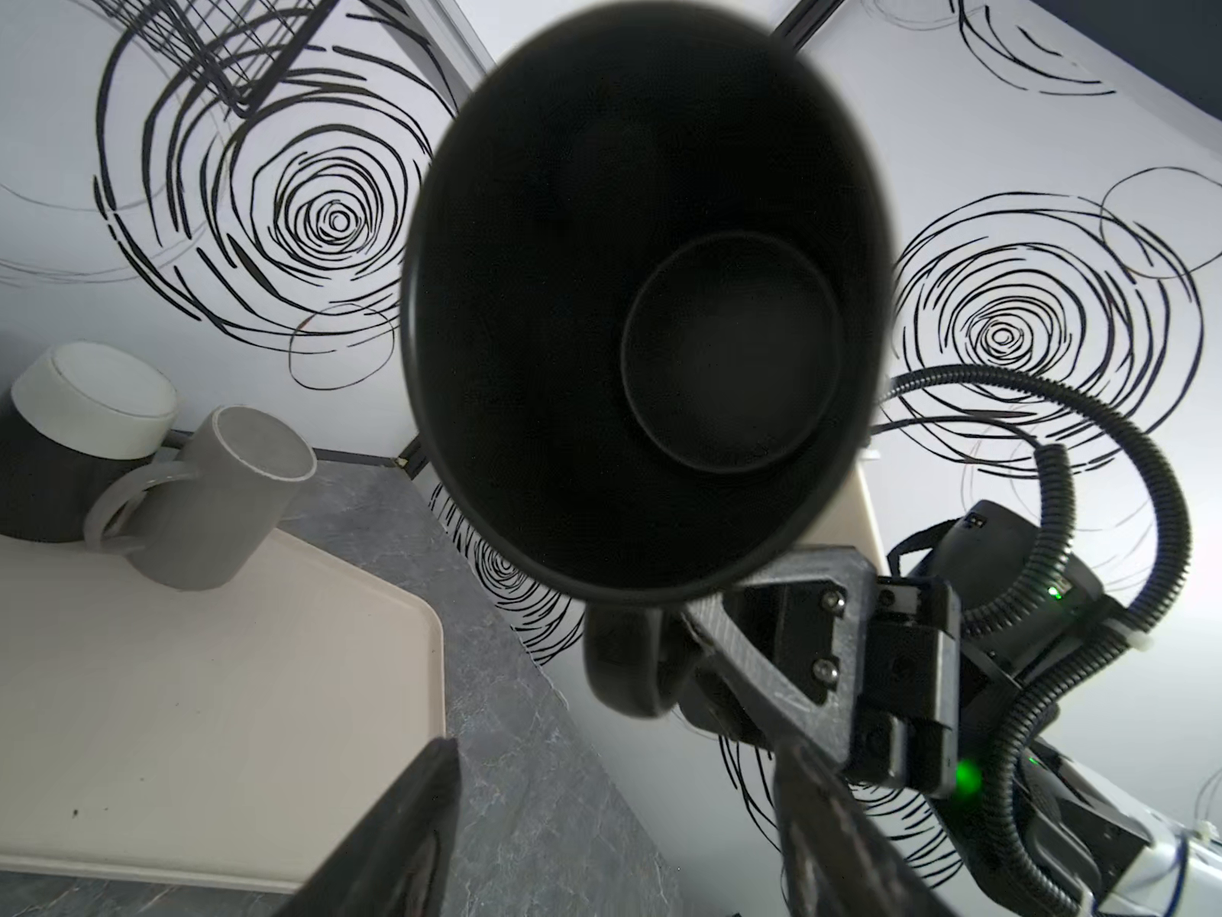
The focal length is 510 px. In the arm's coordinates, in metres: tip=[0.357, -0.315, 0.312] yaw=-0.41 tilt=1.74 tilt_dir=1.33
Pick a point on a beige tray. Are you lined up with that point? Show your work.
Beige tray: pixel (130, 730)
Spot straight below the gripper: below the picture
Error right in the picture ≈ -0.101 m
Error up in the picture ≈ 0.184 m
Picture right, in the arm's axes = (cos(yaw), sin(yaw)) = (cos(-0.41), sin(-0.41)) = (0.917, -0.399)
Picture up, in the arm's axes = (-sin(yaw), cos(yaw)) = (0.399, 0.917)
Move = error right × picture right + error up × picture up = -0.101 × (0.917, -0.399) + 0.184 × (0.399, 0.917) = (-0.019, 0.209) m
Goal = tip + move = (0.357, -0.315) + (-0.019, 0.209) = (0.338, -0.106) m
Length of the move = √((-0.019)² + 0.209²) = 0.210 m
Lined up (within 0.02 m)? 0.210 ≥ 0.02, so no
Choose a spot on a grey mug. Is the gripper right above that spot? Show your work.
Grey mug: pixel (211, 507)
Spot straight below the gripper: below the picture
Error right in the picture ≈ -0.170 m
Error up in the picture ≈ 0.266 m
Picture right, in the arm's axes = (cos(yaw), sin(yaw)) = (cos(-0.41), sin(-0.41)) = (0.917, -0.399)
Picture up, in the arm's axes = (-sin(yaw), cos(yaw)) = (0.399, 0.917)
Move = error right × picture right + error up × picture up = -0.170 × (0.917, -0.399) + 0.266 × (0.399, 0.917) = (-0.050, 0.312) m
Goal = tip + move = (0.357, -0.315) + (-0.050, 0.312) = (0.307, -0.003) m
Length of the move = √((-0.050)² + 0.312²) = 0.316 m
Lined up (within 0.02 m)? 0.316 ≥ 0.02, so no
